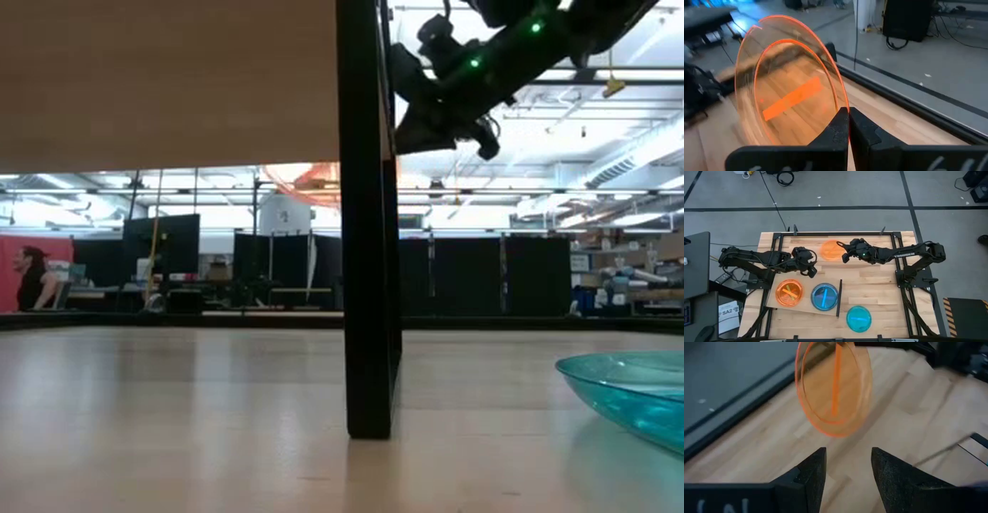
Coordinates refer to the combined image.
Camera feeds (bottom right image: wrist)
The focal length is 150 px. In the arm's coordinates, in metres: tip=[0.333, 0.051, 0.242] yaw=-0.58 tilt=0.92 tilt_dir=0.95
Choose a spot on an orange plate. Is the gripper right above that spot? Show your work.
Orange plate: pixel (833, 387)
Where the gripper would land: (836, 502)
Error right in the picture ≈ -0.012 m
Error up in the picture ≈ 0.128 m
Picture right, in the arm's axes = (cos(yaw), sin(yaw)) = (cos(-0.58), sin(-0.58)) = (0.836, -0.548)
Picture up, in the arm's axes = (-sin(yaw), cos(yaw)) = (0.548, 0.836)
Move = error right × picture right + error up × picture up = -0.012 × (0.836, -0.548) + 0.128 × (0.548, 0.836) = (0.060, 0.114) m
New position = tip + move = (0.333, 0.051) + (0.060, 0.114) = (0.393, 0.165) m
Length of the move = √(0.060² + 0.114²) = 0.129 m
Lined up (within 0.02 m)? 0.129 ≥ 0.02, so no
